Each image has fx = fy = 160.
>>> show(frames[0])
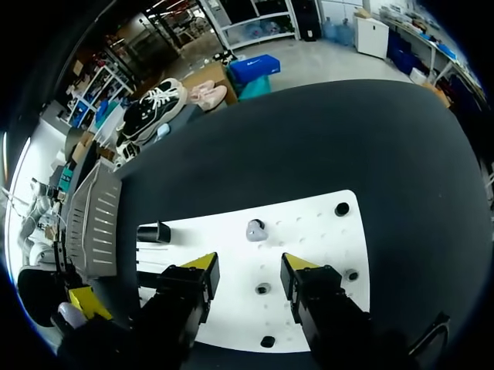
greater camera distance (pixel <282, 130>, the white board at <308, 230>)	Pixel <282, 130>
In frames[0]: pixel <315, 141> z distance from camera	176 millimeters
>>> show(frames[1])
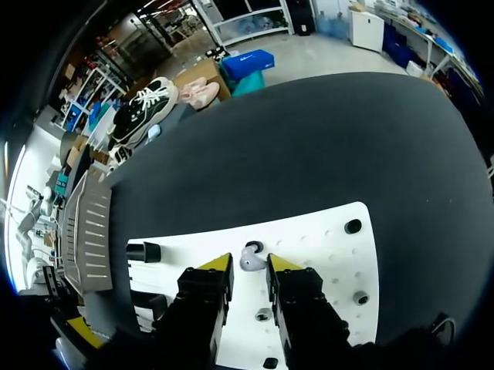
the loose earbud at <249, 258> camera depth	94 millimeters
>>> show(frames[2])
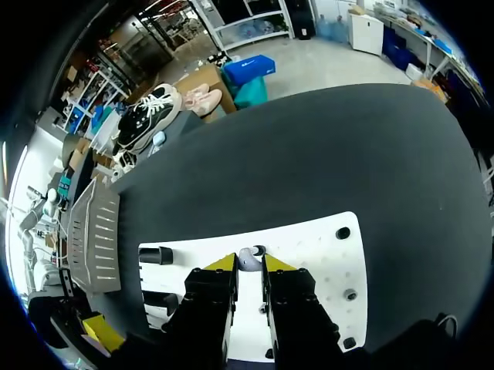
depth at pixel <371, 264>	117 millimeters
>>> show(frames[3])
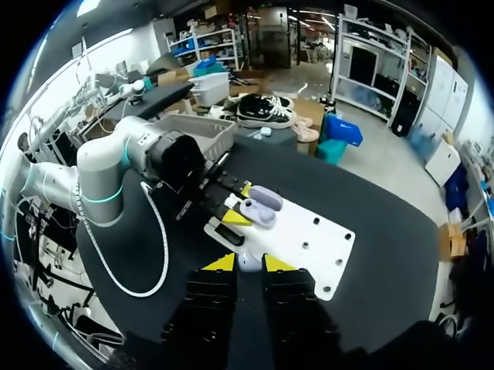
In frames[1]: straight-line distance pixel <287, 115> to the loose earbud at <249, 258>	159 millimeters
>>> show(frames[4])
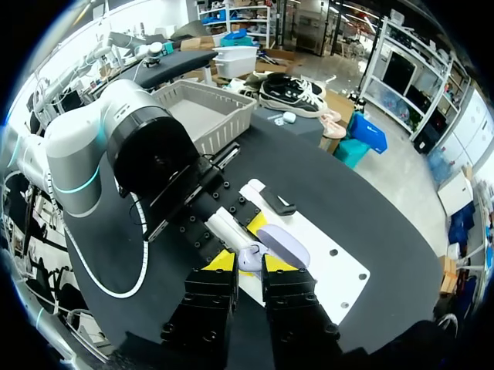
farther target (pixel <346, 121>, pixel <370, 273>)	Pixel <346, 121>
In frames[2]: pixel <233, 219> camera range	181 millimeters
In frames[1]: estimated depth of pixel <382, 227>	107 millimeters
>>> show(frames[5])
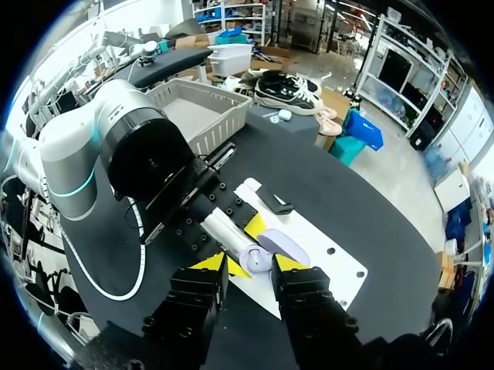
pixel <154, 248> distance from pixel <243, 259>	217 millimeters
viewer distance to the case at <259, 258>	121 millimeters
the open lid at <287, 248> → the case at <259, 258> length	26 millimeters
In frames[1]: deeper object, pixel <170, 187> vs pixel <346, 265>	Pixel <170, 187>
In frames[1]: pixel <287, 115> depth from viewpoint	173 millimeters
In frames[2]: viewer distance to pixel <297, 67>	1338 millimeters
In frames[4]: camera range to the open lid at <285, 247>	107 millimeters
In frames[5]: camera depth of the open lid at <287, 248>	109 millimeters
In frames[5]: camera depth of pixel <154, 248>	248 millimeters
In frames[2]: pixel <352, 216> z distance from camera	133 millimeters
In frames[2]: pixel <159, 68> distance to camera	3022 millimeters
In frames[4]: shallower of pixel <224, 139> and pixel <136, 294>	Pixel <136, 294>
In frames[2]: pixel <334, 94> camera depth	192 millimeters
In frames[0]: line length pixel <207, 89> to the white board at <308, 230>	819 millimeters
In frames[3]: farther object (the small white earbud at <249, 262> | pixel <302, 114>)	Pixel <302, 114>
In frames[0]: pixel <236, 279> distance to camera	144 millimeters
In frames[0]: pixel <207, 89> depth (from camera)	678 millimeters
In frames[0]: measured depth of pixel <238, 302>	135 millimeters
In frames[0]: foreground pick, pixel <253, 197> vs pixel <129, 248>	Pixel <253, 197>
